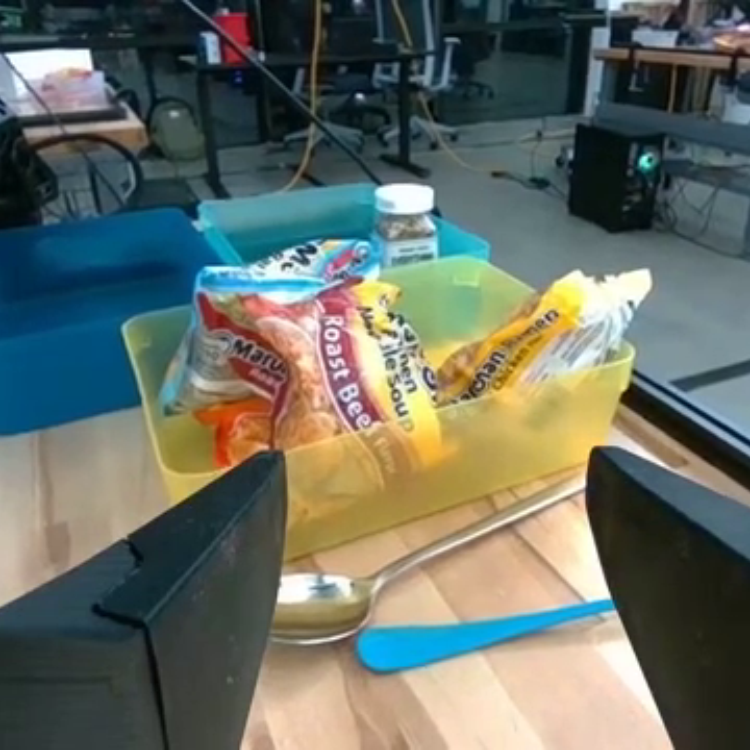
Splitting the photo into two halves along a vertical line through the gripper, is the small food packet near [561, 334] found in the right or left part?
right

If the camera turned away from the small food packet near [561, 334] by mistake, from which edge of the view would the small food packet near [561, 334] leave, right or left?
right

